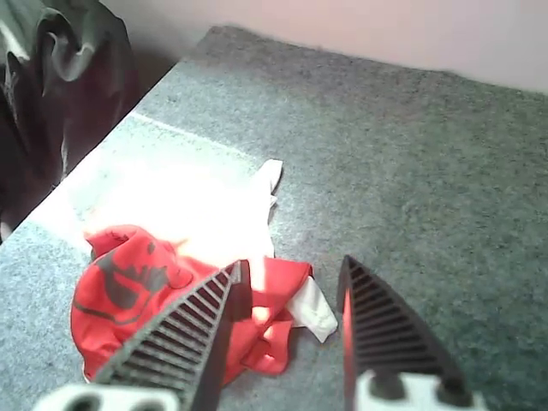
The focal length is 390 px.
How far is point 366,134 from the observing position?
0.464 metres

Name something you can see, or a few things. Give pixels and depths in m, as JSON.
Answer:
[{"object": "red shirt", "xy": [137, 291], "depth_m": 0.327}, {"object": "white shirt", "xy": [187, 214], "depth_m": 0.437}]

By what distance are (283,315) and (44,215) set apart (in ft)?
1.050

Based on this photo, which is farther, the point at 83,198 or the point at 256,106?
the point at 256,106

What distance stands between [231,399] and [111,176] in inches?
11.98

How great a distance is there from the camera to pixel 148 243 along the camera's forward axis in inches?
12.88

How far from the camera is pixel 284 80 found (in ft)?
1.770

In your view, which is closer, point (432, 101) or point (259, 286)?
point (259, 286)

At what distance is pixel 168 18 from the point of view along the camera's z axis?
0.677 metres

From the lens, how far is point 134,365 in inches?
3.36

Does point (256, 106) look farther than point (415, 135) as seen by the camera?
Yes

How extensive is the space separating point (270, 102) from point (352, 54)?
14.1 centimetres

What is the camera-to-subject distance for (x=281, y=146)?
1.554 ft

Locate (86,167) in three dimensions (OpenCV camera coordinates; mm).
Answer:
(-239, -50, 499)

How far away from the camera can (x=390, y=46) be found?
51.2 cm

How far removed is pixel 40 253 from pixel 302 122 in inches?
13.50

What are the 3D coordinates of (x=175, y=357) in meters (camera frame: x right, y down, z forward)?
(-0.022, 0.034, 0.088)

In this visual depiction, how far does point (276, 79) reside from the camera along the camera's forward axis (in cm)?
54.3
